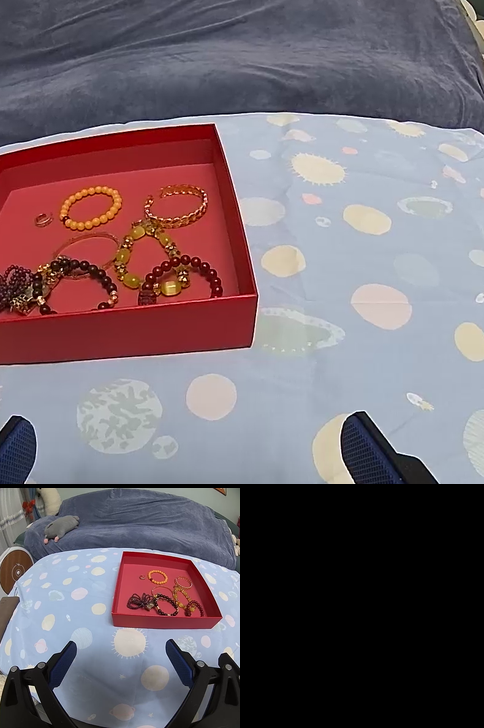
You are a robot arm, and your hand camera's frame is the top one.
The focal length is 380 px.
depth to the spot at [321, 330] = 0.248 m
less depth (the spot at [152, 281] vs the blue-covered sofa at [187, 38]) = the spot at [152, 281]
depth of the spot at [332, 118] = 0.540 m
